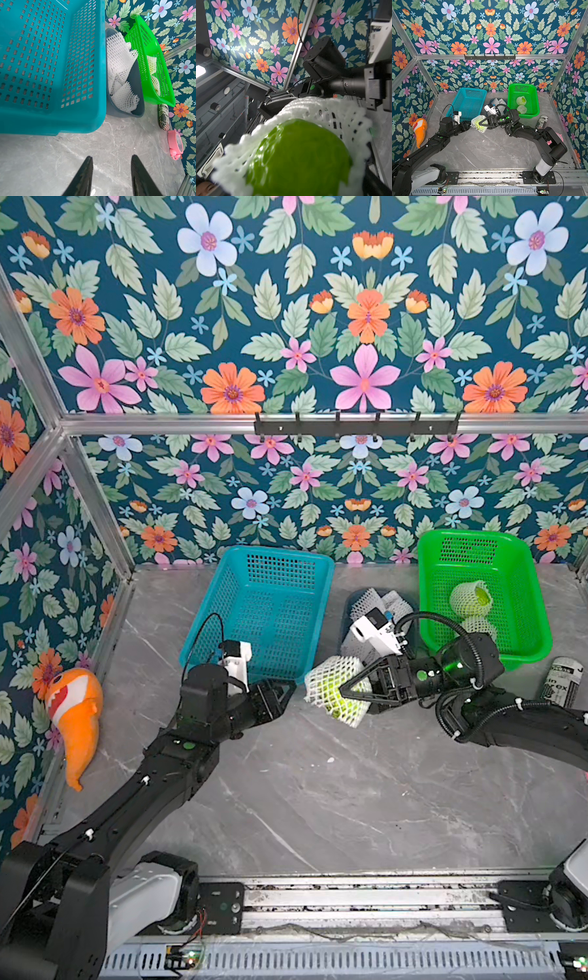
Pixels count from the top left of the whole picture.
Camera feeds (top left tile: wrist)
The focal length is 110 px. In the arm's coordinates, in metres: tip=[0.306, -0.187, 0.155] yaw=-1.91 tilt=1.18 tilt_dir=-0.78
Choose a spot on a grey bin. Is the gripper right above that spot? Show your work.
Grey bin: at (139, 79)
Where the gripper would land: (51, 163)
Error right in the image: about 0.196 m
Error up in the image: about 0.238 m
Image right, in the arm's axes = (cos(yaw), sin(yaw)) = (cos(-1.91), sin(-1.91)) = (-0.333, -0.943)
Image up, in the arm's axes = (-sin(yaw), cos(yaw)) = (0.943, -0.333)
Move = error right * image right + error up * image up = 0.196 * (-0.333, -0.943) + 0.238 * (0.943, -0.333) = (0.159, -0.264) m
Goal = tip + move = (0.306, -0.187) + (0.159, -0.264) = (0.465, -0.451) m
Length of the move = sqrt(0.159^2 + (-0.264)^2) = 0.308 m
Lined up (within 0.02 m)? 0.308 >= 0.02, so no
